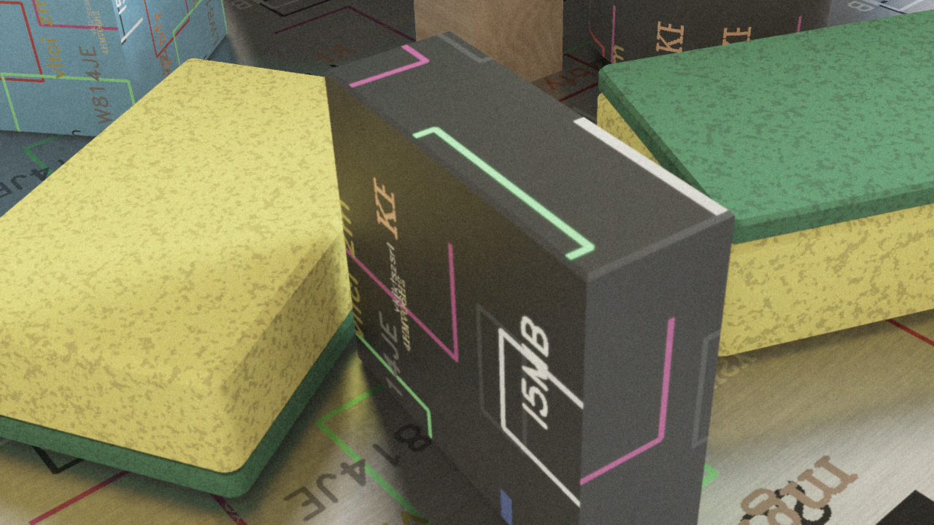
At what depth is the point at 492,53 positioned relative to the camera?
1.129 ft

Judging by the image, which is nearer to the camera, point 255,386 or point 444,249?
point 444,249

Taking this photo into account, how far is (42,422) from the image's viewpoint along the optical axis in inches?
9.15

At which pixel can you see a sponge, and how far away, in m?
(179, 281), 0.231 m

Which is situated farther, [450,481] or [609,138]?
[450,481]

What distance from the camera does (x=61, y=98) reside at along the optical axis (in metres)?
0.33

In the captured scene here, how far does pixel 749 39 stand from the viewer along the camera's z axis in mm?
331

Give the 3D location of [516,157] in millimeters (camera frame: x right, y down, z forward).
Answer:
(8, -17, 188)

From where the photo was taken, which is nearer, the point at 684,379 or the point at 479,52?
the point at 684,379

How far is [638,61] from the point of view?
11.31 inches

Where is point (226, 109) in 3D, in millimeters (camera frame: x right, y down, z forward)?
(-59, -38, 286)

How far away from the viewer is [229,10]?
0.41 m

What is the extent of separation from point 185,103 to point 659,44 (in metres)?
0.14

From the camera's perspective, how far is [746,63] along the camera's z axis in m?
0.28

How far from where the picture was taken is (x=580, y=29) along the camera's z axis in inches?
15.24

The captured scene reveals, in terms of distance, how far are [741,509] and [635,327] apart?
6.4cm

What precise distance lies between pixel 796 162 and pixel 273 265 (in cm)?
11.2

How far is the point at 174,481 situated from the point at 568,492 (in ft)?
0.27
